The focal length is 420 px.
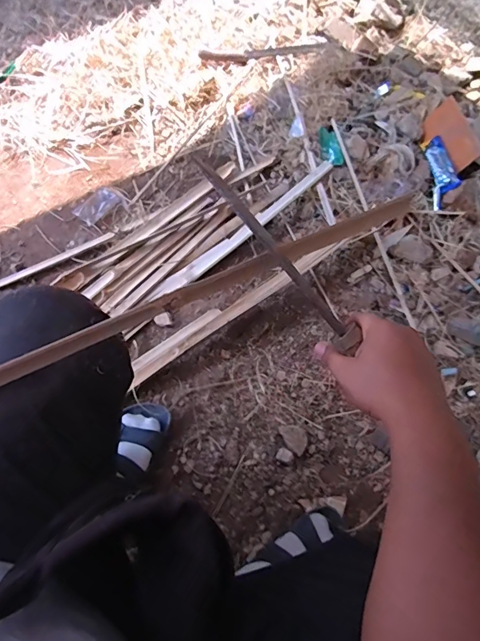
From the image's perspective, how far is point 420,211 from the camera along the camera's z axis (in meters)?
0.997

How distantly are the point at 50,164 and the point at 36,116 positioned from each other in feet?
0.569

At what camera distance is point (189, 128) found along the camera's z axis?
1145mm

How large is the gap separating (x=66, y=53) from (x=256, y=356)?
0.997 m

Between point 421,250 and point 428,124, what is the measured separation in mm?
372

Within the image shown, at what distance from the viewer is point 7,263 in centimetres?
95.6

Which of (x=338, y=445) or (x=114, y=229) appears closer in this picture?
(x=338, y=445)

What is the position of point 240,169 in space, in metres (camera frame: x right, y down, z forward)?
(0.001, -0.380, 1.058)

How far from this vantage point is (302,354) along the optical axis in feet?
2.908

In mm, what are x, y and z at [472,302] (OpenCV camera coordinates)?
(511, -40, 921)

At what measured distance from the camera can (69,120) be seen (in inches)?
44.62

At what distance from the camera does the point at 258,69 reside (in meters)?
1.167

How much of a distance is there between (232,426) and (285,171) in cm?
65.1

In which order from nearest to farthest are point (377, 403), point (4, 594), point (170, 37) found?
point (4, 594) → point (377, 403) → point (170, 37)

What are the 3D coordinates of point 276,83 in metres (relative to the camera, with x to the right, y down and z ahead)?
(0.102, -0.655, 1.157)

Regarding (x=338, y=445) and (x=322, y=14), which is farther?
(x=322, y=14)

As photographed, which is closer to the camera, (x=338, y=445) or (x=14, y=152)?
(x=338, y=445)

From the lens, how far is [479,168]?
1.011 m

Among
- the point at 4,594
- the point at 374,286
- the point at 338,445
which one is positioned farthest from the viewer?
the point at 374,286

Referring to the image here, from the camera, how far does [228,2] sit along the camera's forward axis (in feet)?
4.318

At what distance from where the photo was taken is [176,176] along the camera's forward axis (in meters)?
1.078

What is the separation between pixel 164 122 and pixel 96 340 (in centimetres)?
93.1

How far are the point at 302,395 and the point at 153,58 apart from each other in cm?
102.9
